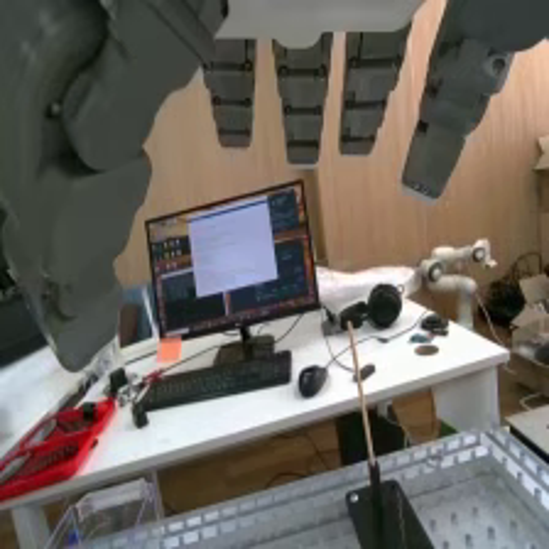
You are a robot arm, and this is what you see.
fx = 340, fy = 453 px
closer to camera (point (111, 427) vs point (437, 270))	Point (111, 427).
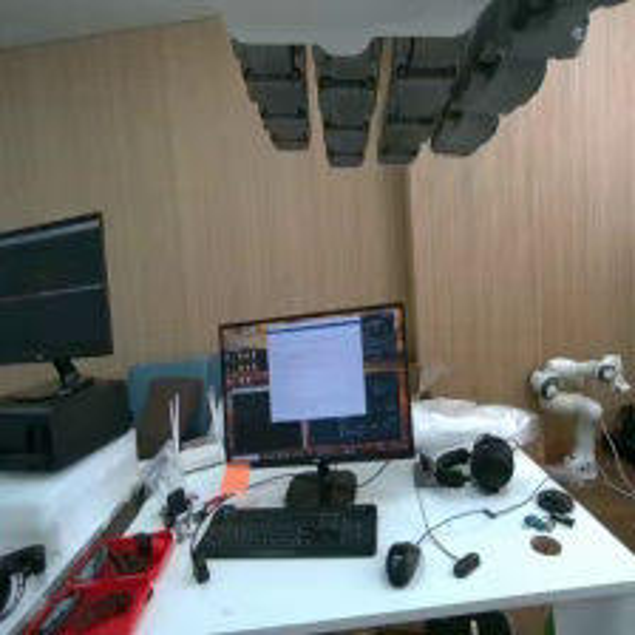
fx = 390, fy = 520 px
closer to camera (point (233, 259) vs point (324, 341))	Point (324, 341).
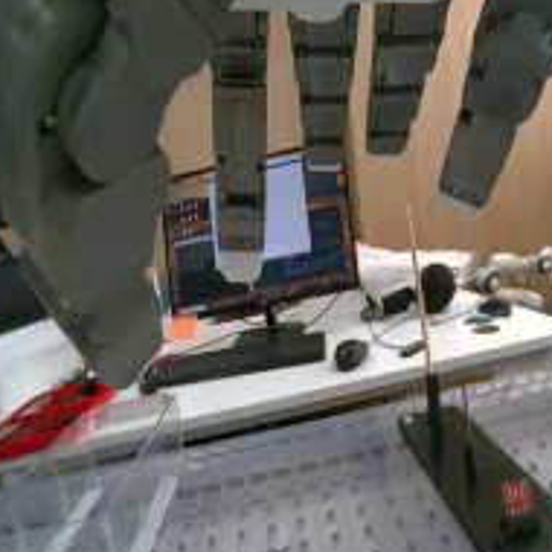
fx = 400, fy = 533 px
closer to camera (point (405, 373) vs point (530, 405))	Point (530, 405).
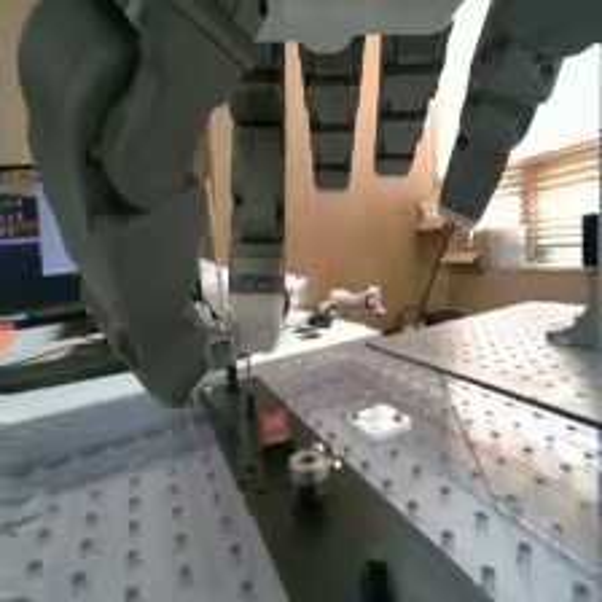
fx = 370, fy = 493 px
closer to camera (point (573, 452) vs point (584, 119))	Point (573, 452).
